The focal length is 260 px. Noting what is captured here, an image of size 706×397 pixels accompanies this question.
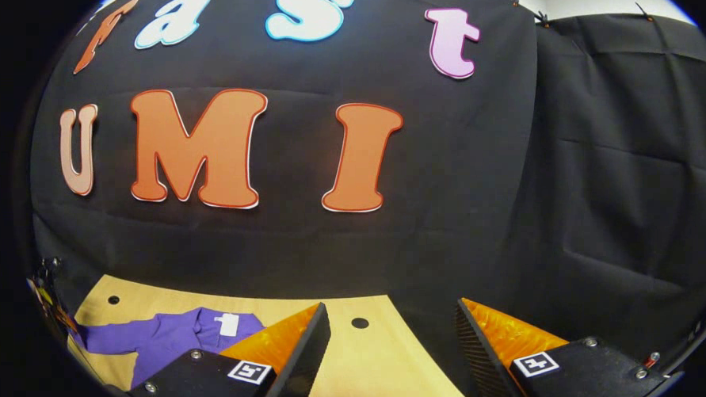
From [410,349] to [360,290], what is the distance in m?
0.279

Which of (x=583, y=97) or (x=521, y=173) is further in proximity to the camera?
(x=521, y=173)

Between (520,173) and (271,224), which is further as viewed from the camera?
(520,173)

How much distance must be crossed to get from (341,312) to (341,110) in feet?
2.143

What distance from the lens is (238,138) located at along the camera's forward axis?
495 millimetres

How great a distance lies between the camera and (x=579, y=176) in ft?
1.635

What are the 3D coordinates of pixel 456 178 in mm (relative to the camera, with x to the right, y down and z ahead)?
(289, -64, 668)

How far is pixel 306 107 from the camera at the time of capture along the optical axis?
0.510 m

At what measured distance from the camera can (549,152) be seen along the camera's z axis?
1.935 ft

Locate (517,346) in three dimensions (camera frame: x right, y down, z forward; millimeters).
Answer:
(67, 72, 73)

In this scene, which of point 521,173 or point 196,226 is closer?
point 196,226

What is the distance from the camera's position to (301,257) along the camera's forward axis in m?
0.670

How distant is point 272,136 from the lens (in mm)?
516

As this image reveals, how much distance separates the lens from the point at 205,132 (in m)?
0.469

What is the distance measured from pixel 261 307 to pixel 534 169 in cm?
98.9

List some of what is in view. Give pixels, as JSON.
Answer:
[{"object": "garment", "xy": [179, 332]}]

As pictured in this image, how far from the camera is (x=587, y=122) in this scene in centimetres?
46.0

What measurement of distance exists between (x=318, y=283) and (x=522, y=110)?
2.934ft
